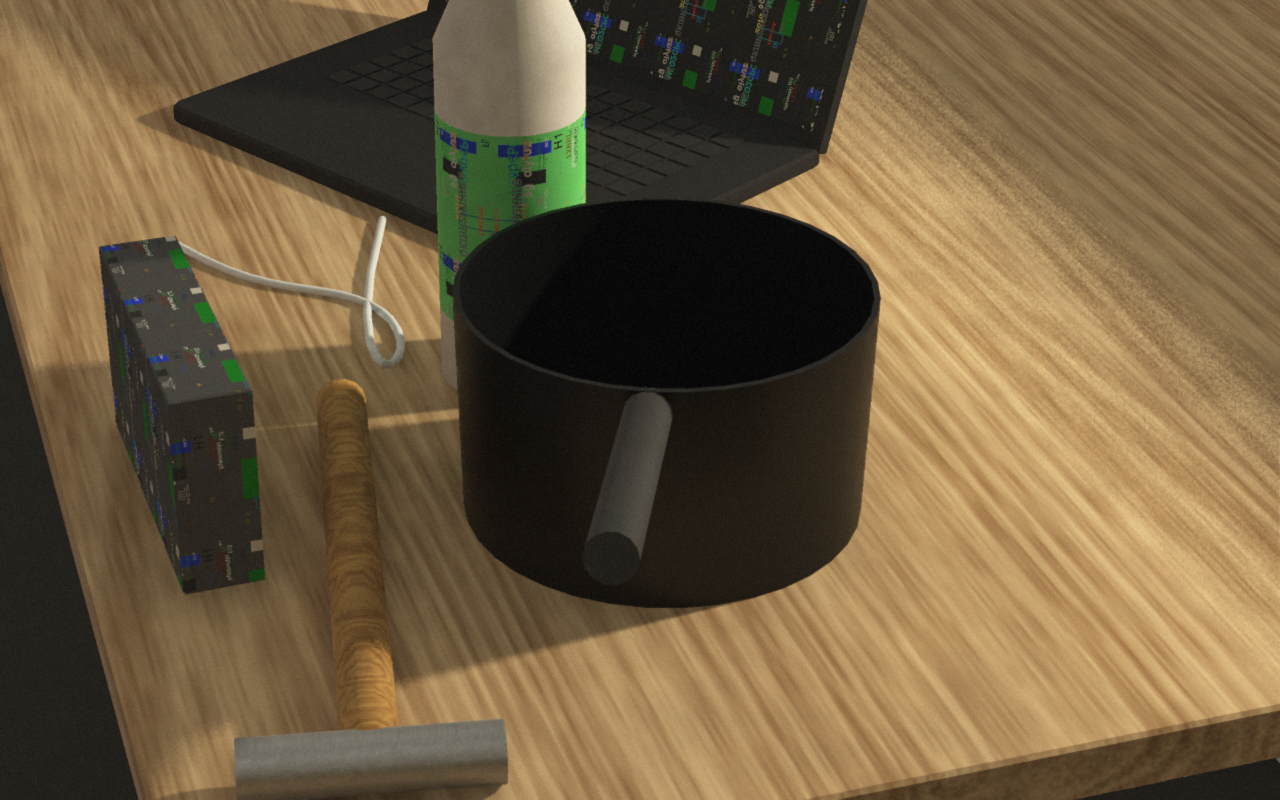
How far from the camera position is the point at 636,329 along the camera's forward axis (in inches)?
53.27

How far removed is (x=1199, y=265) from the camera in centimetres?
152.2

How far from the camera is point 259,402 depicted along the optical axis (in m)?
1.37

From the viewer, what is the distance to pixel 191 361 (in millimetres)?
1196

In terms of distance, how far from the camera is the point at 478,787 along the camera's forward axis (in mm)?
1092

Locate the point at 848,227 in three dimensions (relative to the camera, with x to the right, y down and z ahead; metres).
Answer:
(0.123, -0.102, 1.560)

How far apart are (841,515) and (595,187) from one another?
0.40m

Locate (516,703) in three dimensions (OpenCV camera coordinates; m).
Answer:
(-0.053, 0.131, 1.143)

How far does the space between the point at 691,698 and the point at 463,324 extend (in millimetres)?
202

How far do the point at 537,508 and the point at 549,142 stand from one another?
0.673 feet

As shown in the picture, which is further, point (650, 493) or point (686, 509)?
point (686, 509)

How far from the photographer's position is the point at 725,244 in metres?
1.33

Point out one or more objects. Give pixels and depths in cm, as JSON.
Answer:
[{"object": "box", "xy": [183, 414], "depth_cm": 116.8}, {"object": "pot", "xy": [668, 326], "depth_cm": 135.3}]

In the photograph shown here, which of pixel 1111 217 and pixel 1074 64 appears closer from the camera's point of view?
pixel 1111 217

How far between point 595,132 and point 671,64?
85mm

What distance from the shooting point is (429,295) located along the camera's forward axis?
147.7cm

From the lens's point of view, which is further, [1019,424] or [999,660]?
[1019,424]

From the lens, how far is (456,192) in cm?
132.5
